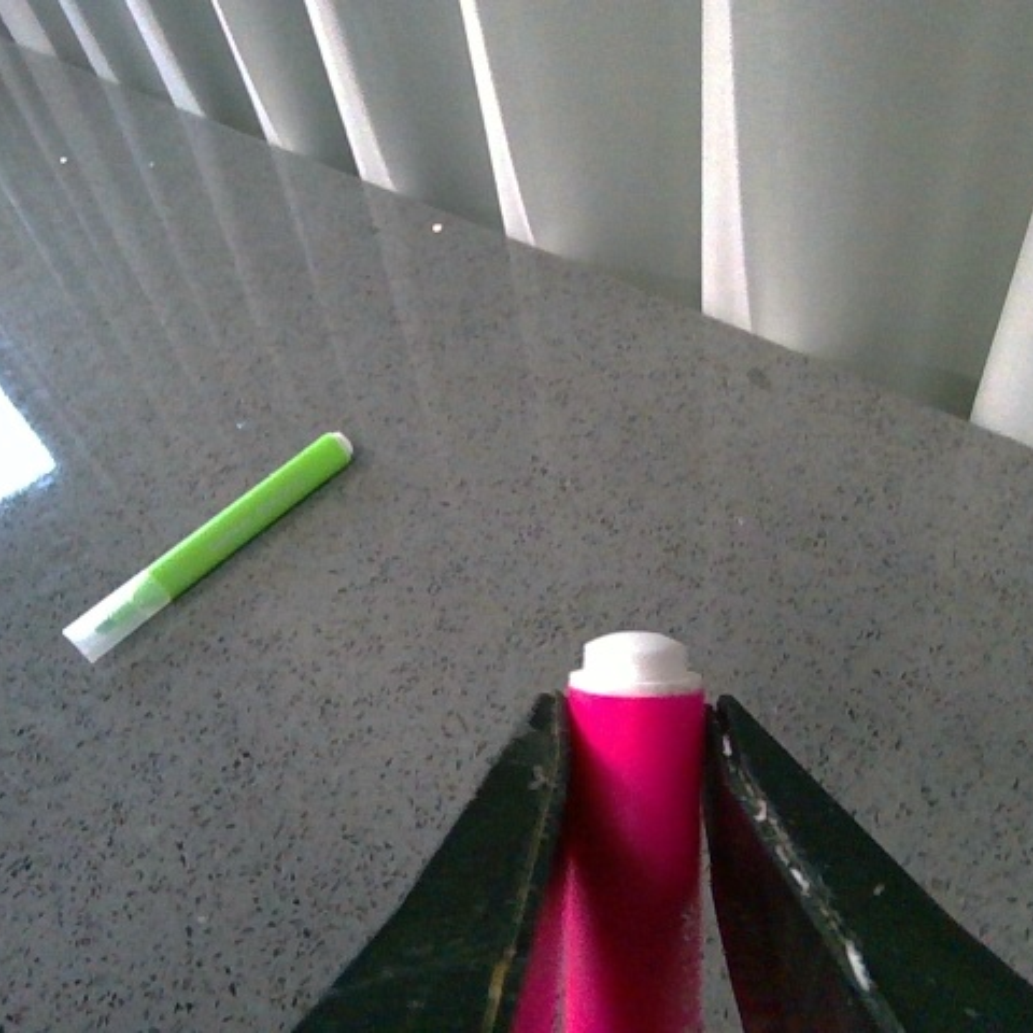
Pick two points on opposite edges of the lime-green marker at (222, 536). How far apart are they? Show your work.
Physical span ≈ 13.2 cm
Edges: (77, 647), (347, 441)
Span in pixels = √((347 - 77)² + (647 - 441)²) = 340 px
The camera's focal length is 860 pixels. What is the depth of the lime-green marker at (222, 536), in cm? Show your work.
Depth = focal length × physical span / span in pixels = 860 × 13.2 / 340 = 33.4 cm
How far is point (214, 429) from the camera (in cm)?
41.1
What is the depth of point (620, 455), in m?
0.36
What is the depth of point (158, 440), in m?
0.41
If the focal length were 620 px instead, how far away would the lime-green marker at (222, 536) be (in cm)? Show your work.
Depth = focal length × physical span / span in pixels = 620 × 13.2 / 340 = 24.1 cm
